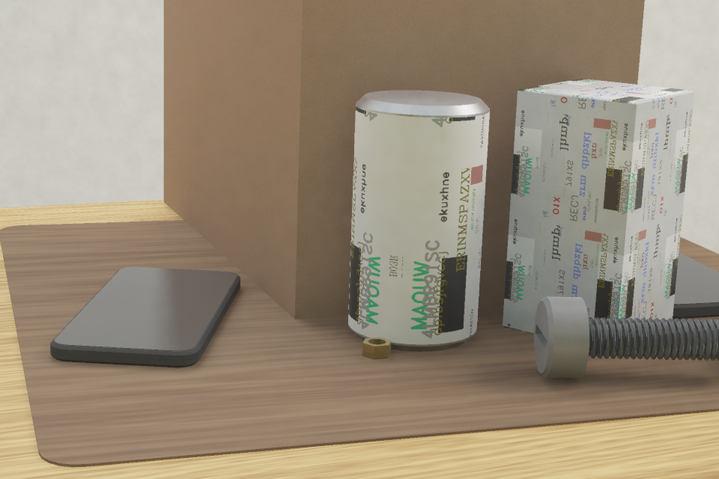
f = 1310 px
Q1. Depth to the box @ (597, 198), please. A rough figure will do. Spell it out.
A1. Sixty-four centimetres

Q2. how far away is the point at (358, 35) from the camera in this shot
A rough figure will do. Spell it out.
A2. Sixty-seven centimetres

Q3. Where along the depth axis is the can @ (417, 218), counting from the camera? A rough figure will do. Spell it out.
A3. Sixty-two centimetres

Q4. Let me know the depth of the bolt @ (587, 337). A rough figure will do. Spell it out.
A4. Fifty-nine centimetres

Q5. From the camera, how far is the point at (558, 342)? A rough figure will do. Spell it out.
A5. Fifty-nine centimetres

